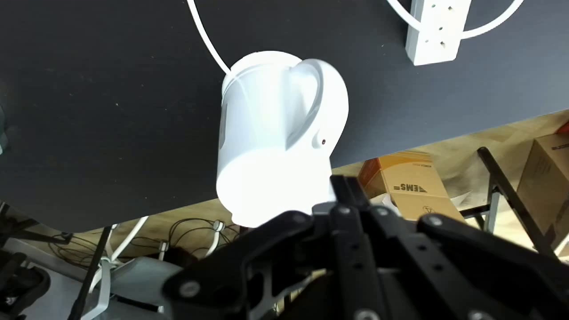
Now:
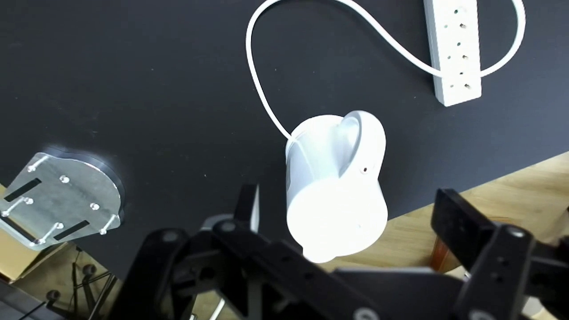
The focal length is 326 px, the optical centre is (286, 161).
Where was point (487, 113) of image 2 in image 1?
[451, 75]
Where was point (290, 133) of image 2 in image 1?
[229, 67]
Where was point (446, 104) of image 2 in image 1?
[415, 62]
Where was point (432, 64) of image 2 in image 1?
[412, 9]
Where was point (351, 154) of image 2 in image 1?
[306, 121]
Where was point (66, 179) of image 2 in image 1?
out of view
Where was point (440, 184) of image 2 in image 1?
[385, 140]
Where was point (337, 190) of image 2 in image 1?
[282, 162]
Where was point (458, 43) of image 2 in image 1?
out of view
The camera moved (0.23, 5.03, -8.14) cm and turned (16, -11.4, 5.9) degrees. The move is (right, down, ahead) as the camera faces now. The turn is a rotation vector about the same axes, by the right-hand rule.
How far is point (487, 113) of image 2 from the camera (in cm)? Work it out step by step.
In image 1: (451, 75)
Lens distortion: small
With the camera's turn undone = (451, 75) rotated by (-16, 11.4, -5.9) degrees = (527, 142)
Disparity in x = 527 - 487 = 40 px
Pixels from centre = 527 - 286 = 241 px
Depth = (focal length * move right - pixels from centre * move ahead) / disparity = (326 * 0.23 - 241 * (-8.14)) / 40 = (74.98 - (-1961.74)) / 40 = 2036.72 / 40 = 50.9 cm
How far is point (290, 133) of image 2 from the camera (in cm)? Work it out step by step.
In image 1: (229, 67)
Lens distortion: small
With the camera's turn undone = (229, 67) rotated by (-16, 11.4, -5.9) degrees = (291, 164)
Disparity in y = 164 - 133 = 31 px
Pixels from centre = 164 - 161 = 3 px
Depth = (focal length * move down - pixels from centre * move ahead) / disparity = (326 * 5.03 - 3 * (-8.14)) / 31 = (1639.78 - (-24.42)) / 31 = 1664.2 / 31 = 53.7 cm
